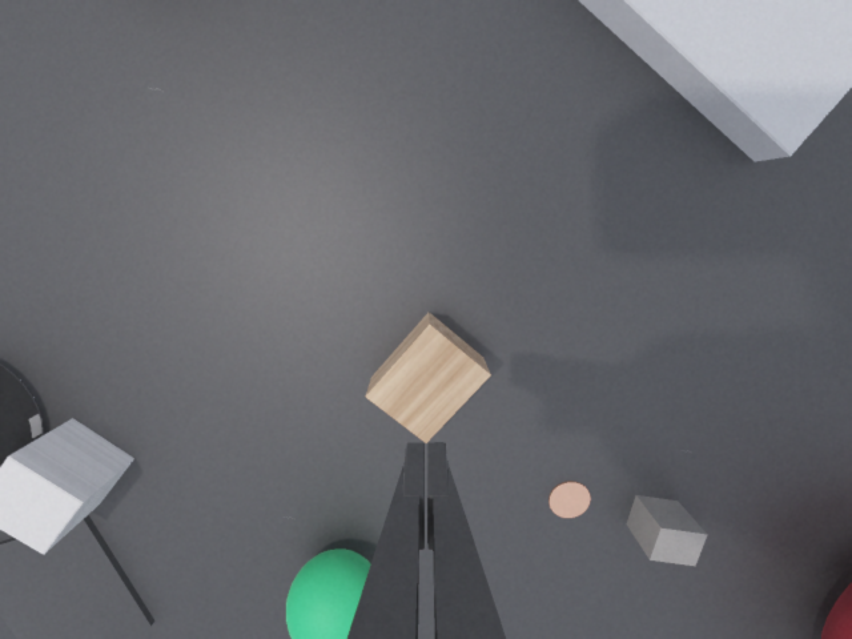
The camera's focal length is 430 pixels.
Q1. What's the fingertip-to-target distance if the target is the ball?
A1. 15.4 cm.

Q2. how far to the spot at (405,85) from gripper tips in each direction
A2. Left: 1.0 cm; up: 12.9 cm; forward: 11.7 cm.

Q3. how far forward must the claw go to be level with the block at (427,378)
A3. 9.0 cm.

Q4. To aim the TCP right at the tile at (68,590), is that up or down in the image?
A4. Down.

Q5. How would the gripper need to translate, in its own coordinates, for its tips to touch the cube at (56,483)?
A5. Left: 18.3 cm; down: 6.0 cm; forward: 7.6 cm.

